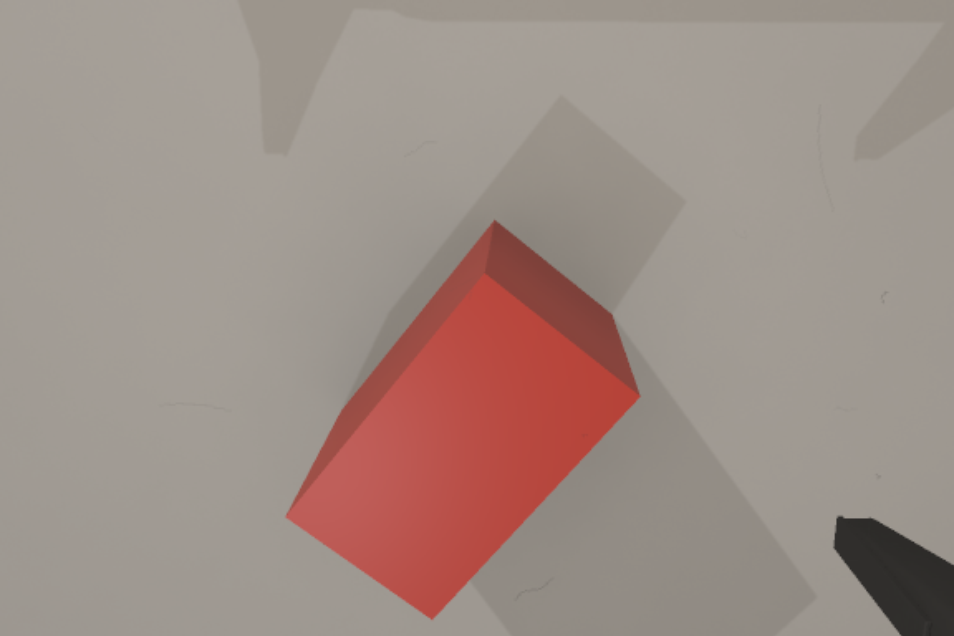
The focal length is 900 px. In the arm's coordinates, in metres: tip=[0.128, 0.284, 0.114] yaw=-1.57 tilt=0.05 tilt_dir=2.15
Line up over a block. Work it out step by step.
Block: at (467, 424)
Spot straight below the gripper: (437, 431)
Offset right in the image ≈ 0.005 m
Offset up in the image ≈ 0.001 m
Image right, in the arm's axes = (cos(yaw), sin(yaw)) = (cos(-1.57), sin(-1.57)) = (0.001, -1.000)
Image up, in the arm's axes = (-sin(yaw), cos(yaw)) = (1.000, 0.001)
Move = offset right * image right + offset up * image up = 0.005 * (0.001, -1.000) + 0.001 * (1.000, 0.001) = (0.001, -0.005) m
Target = tip + move = (0.128, 0.284) + (0.001, -0.005) = (0.129, 0.279) m
Length of the move = sqrt(0.001^2 + (-0.005)^2) = 0.005 m
Lined up to begin with (within 0.02 m)? 0.005 < 0.02, so yes
